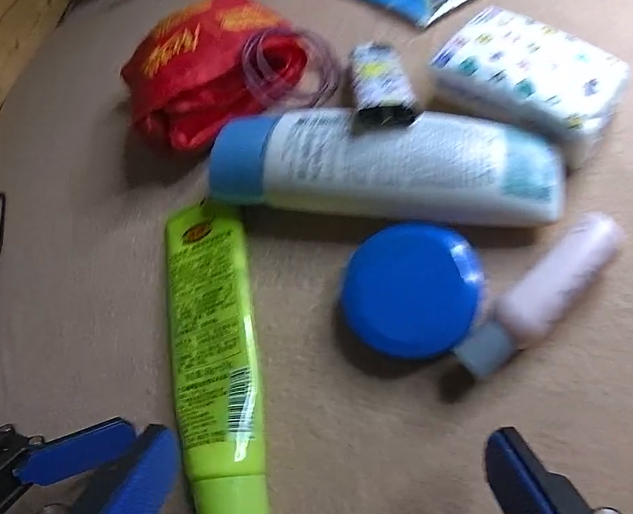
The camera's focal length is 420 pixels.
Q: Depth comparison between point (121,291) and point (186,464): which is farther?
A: Farther: point (121,291)
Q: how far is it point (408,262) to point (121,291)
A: That's roughly 15.2 cm.
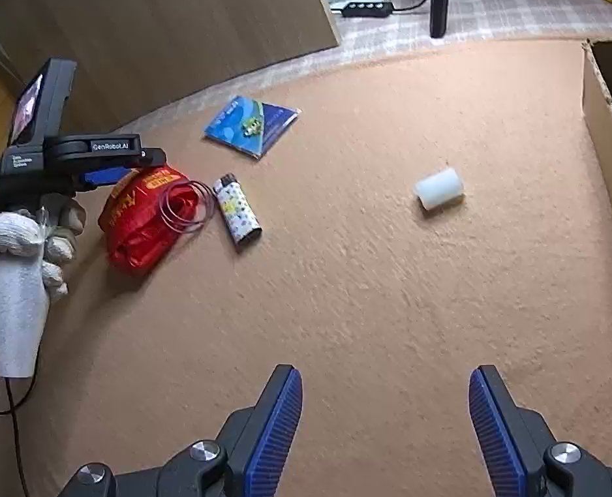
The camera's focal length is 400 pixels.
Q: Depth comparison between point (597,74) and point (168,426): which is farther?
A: Farther: point (168,426)
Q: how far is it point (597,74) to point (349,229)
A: That's roughly 18.9 cm.
